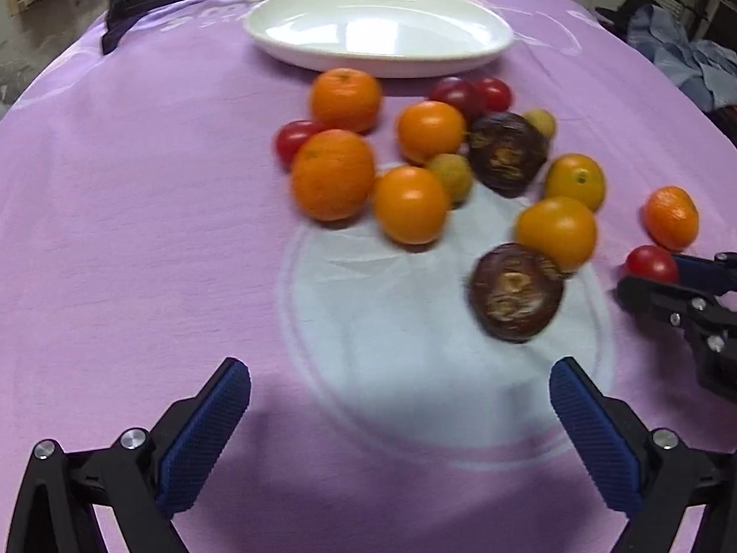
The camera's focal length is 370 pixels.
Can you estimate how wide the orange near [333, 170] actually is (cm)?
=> 3.9 cm
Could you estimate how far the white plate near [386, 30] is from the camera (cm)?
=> 32.1 cm
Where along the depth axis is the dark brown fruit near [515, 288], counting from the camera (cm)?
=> 14.3 cm
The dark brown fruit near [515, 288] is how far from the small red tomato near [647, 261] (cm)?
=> 7.8 cm
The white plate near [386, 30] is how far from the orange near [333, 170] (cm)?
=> 25.5 cm
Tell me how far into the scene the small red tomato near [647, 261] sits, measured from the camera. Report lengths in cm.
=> 15.3 cm
